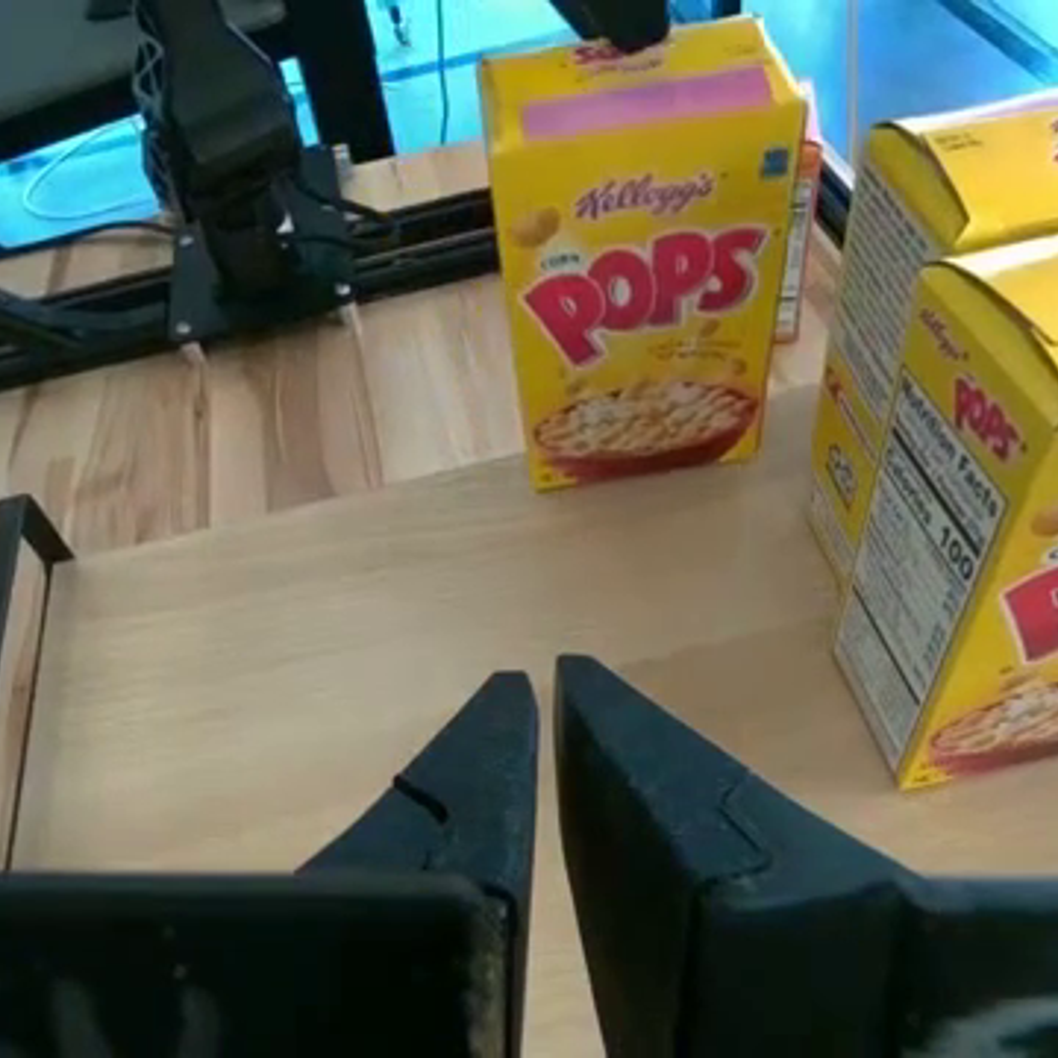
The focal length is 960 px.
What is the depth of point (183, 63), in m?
0.506
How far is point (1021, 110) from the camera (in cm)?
18.1
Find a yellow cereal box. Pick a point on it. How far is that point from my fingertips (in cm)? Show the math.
Where the fingertips would meet: pixel (542, 691), depth ≈ 10.9 cm
Yellow cereal box: pixel (642, 142), depth ≈ 21.6 cm
Forward = object depth - fingertip depth = 21.6 - 10.9 = 10.7 cm
Right of the fingertips ≈ 3.3 cm
Down from the fingertips ≈ -10.6 cm
Total distance = √(forward² + right² + down²) = √(10.7² + 3.3² + (-10.6)²) = 15.4 cm
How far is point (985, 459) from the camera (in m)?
0.160
